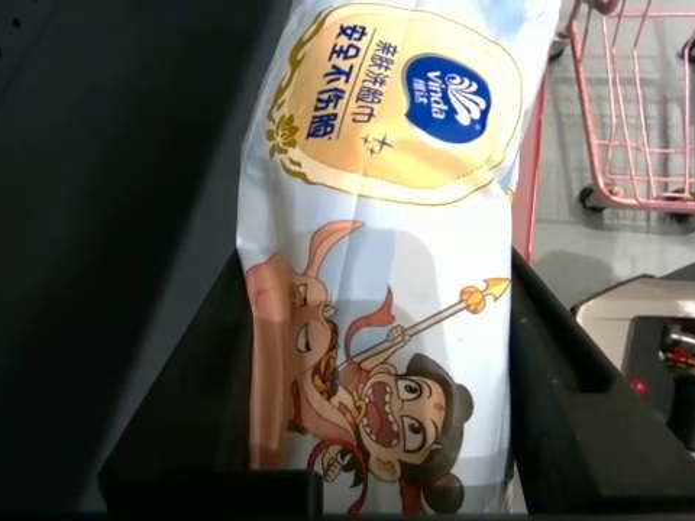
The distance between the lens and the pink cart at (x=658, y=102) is 1215 millimetres.
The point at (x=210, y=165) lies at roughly 250 millimetres from the camera.
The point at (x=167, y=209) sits 242 millimetres from the camera.
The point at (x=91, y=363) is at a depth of 214 millimetres.
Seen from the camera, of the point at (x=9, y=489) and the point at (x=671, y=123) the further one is the point at (x=671, y=123).
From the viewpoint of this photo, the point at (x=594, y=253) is 1044 millimetres away.
